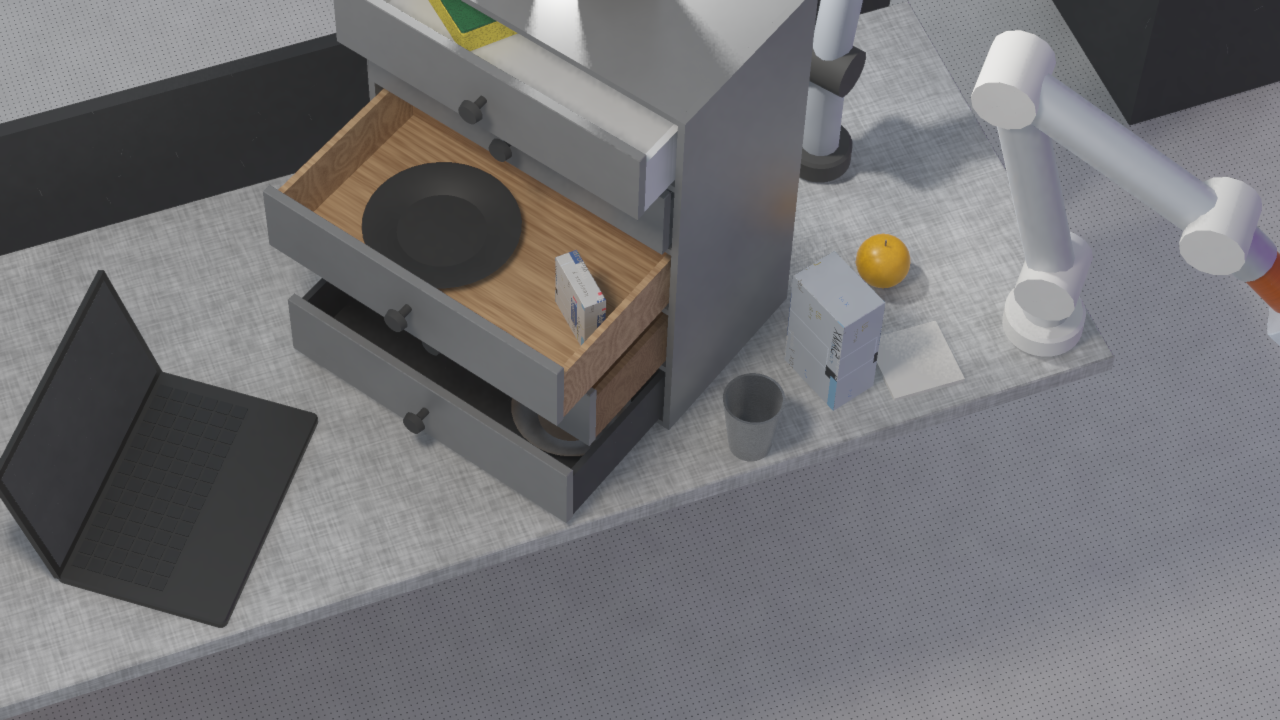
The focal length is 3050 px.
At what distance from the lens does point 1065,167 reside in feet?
16.472

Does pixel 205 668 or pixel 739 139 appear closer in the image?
pixel 739 139

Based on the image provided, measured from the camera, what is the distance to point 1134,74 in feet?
16.373

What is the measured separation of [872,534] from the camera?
460.0cm

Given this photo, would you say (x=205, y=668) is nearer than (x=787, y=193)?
No

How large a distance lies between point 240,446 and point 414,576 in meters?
0.268

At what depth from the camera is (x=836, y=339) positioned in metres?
3.522

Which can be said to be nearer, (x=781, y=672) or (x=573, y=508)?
(x=573, y=508)

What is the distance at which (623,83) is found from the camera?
3.179 metres

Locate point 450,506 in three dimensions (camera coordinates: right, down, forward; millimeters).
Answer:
(-220, 170, 3539)

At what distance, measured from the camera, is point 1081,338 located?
3.698m

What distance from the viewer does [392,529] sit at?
3519mm

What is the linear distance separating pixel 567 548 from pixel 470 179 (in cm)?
117.8

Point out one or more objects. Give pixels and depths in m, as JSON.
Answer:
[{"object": "plate", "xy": [443, 223], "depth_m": 3.478}, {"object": "box", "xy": [834, 330], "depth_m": 3.515}]

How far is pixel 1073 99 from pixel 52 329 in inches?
49.16

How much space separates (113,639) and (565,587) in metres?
1.207

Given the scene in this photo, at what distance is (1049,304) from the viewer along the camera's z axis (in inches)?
141.92

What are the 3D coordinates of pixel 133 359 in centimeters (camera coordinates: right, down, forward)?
(-59.1, -0.1, 356.4)
